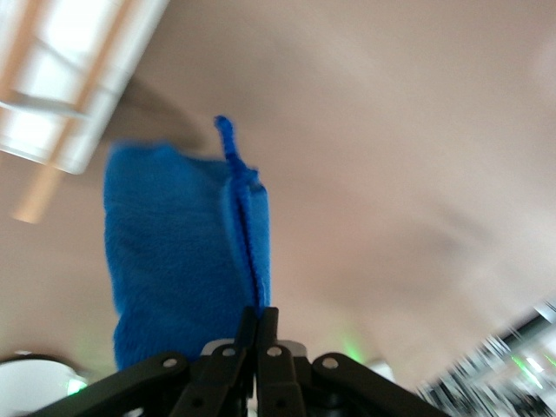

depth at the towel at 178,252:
245 millimetres.
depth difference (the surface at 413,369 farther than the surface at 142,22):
1080 millimetres.
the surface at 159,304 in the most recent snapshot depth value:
205 millimetres.
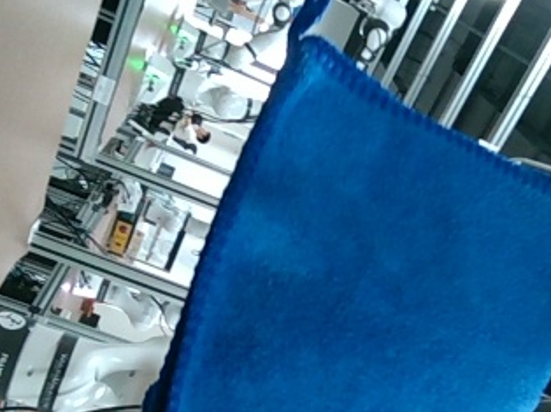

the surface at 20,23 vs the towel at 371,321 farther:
The surface at 20,23.
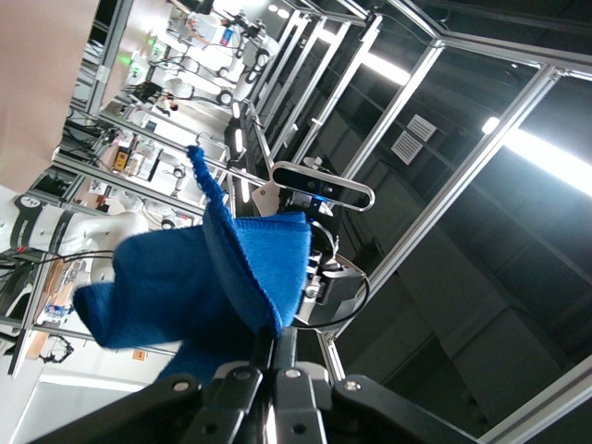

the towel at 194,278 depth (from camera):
190 millimetres.
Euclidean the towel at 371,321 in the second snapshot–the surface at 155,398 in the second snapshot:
56 millimetres.
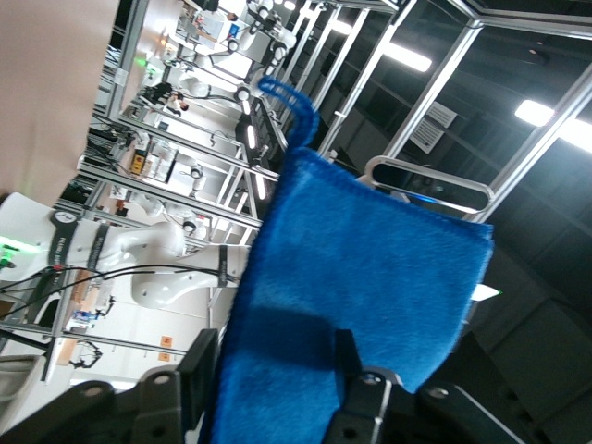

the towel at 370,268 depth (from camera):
160 millimetres.
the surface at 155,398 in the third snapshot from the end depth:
163 millimetres.
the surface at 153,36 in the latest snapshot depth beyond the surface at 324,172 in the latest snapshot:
2074 millimetres.
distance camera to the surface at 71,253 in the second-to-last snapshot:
870 millimetres.
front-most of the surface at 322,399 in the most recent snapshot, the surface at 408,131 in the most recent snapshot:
The surface at 322,399 in the most recent snapshot.
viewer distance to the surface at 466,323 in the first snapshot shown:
1248 millimetres.
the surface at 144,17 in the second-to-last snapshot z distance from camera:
2164 millimetres.
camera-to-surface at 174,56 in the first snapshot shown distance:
349 millimetres.
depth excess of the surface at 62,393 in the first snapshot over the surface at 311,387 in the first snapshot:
466 millimetres.
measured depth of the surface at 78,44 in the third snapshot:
1164 millimetres.
